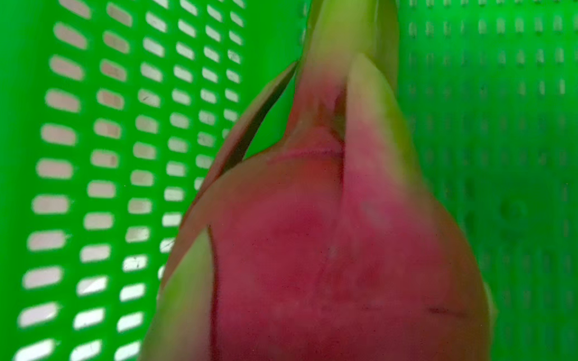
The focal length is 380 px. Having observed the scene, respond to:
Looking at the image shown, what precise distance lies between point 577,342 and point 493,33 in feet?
0.353

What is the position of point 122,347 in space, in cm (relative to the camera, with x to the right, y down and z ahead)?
(-4.4, 4.1, 10.9)

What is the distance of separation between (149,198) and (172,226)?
0.040 ft

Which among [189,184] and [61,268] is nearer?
[61,268]

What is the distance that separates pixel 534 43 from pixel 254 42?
0.359 ft

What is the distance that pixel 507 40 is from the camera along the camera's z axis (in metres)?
0.133

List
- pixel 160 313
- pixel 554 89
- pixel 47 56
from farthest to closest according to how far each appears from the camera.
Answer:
1. pixel 554 89
2. pixel 47 56
3. pixel 160 313

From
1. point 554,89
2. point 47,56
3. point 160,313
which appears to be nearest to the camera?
point 160,313

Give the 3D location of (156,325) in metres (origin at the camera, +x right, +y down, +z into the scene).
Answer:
(-0.021, 0.022, 0.067)

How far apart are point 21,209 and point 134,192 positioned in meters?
0.029

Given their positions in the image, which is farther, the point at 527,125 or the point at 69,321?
the point at 527,125

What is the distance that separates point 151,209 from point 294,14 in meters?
0.094

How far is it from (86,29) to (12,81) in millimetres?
22

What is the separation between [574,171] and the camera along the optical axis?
12.5 centimetres

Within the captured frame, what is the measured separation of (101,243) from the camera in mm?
103

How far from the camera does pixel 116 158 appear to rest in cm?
10.5

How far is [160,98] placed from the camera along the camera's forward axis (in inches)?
4.63

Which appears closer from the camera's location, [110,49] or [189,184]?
[110,49]

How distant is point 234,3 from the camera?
0.147m

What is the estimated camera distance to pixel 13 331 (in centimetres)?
8.5

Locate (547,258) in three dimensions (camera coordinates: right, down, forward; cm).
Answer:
(9.2, 2.6, 12.6)

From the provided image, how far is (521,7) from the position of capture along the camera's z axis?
0.436ft

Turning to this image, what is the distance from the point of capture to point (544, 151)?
128mm
